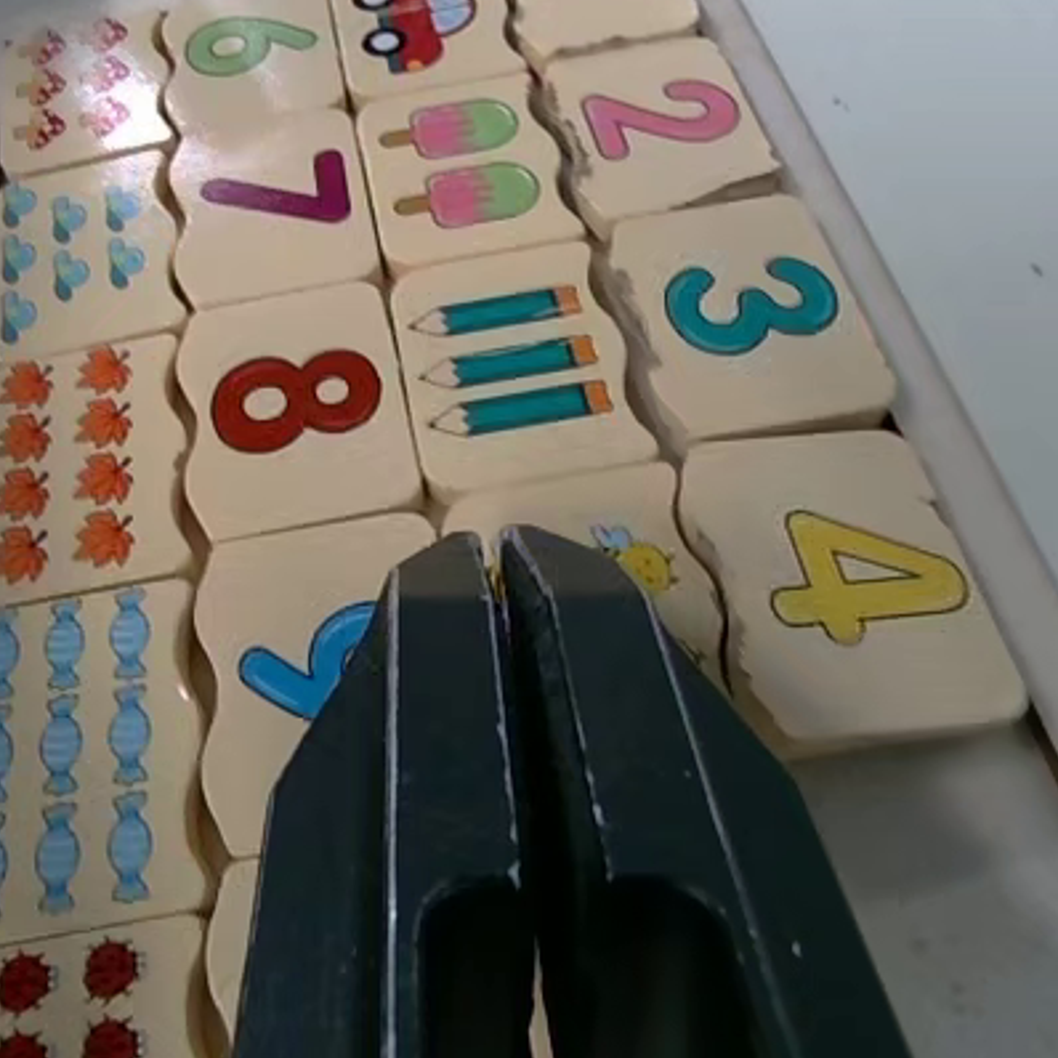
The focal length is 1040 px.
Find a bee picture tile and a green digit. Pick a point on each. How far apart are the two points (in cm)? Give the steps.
Bee picture tile: at (73, 716), depth ≈ 11.2 cm
Green digit: at (224, 46), depth ≈ 17.0 cm
Gap in the image plane ≈ 9.9 cm
Depth gap = 17.0 - 11.2 = 5.8 cm
Distance = √(gap in the image plane² + depth gap²) = √(9.9² + 5.8²) = 11.5 cm
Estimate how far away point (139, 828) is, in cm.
10.5
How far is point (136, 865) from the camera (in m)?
0.103
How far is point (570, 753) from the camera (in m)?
0.066
